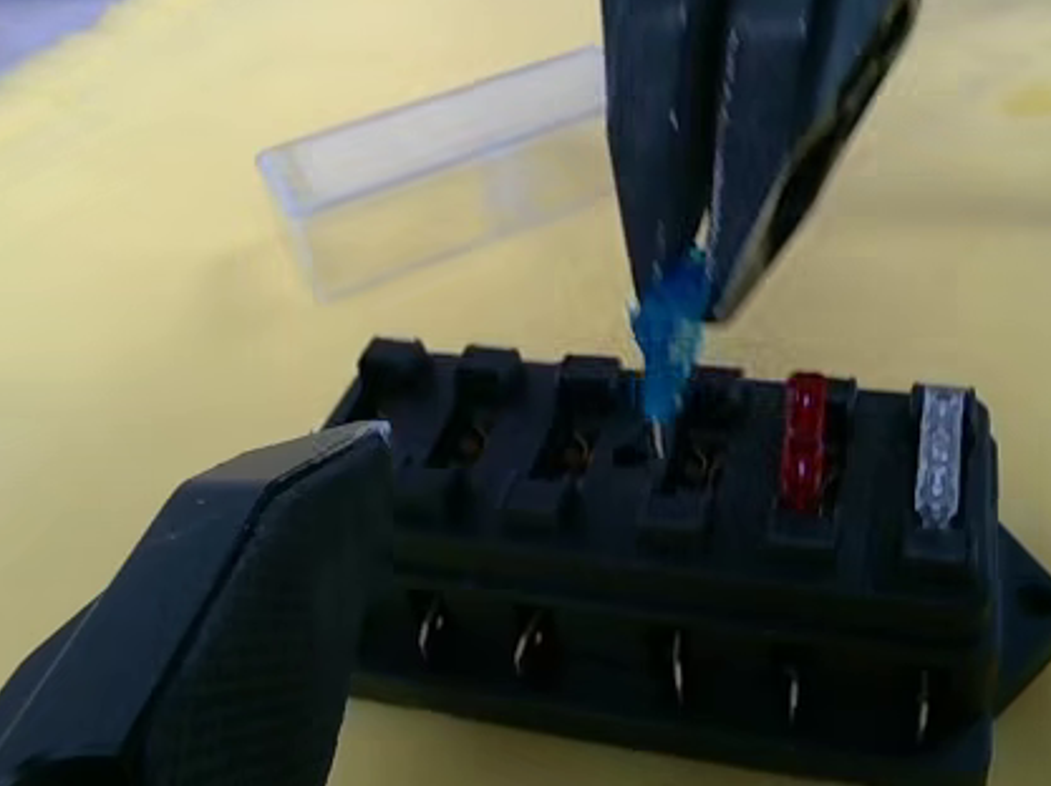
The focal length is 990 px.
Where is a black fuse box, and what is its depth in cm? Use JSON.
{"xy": [603, 590], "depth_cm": 11.9}
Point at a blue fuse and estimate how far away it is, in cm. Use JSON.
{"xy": [666, 326], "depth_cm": 10.8}
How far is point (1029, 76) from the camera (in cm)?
26.0
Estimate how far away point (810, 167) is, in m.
0.105
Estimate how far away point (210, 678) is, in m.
0.063
